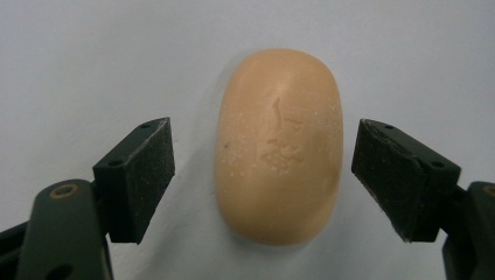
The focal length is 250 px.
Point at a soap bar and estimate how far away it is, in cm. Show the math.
Location: (278, 145)
Opposite edges: (279, 49), (279, 244)
Size in the image = 244 - 49 = 195 px
Physical size ≈ 8.9 cm
Depth = focal length * physical size / size in the image = 250 * 8.9 / 195 = 11.4 cm
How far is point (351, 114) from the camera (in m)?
0.139
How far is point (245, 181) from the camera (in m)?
0.105
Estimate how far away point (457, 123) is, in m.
0.141
